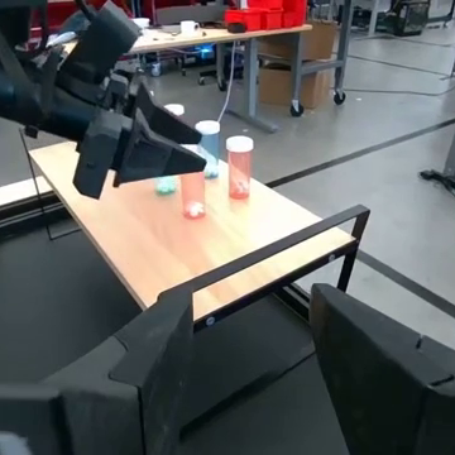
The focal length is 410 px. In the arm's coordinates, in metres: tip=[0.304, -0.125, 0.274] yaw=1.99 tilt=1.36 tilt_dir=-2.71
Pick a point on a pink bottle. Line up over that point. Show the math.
Pink bottle: pixel (194, 191)
Spot straight below the gripper: below the image
Offset right in the image: about -0.032 m
Offset up in the image: about 0.276 m
Image right, in the arm's axes = (cos(yaw), sin(yaw)) = (cos(1.99), sin(1.99)) = (-0.407, 0.913)
Image up, in the arm's axes = (-sin(yaw), cos(yaw)) = (-0.913, -0.407)
Move = offset right * image right + offset up * image up = -0.032 * (-0.407, 0.913) + 0.276 * (-0.913, -0.407) = (-0.239, -0.142) m
Goal = tip + move = (0.304, -0.125) + (-0.239, -0.142) = (0.065, -0.267) m
Length of the move = sqrt((-0.239)^2 + (-0.142)^2) = 0.278 m
Lined up before moving (within 0.02 m)? 0.278 >= 0.02, so no
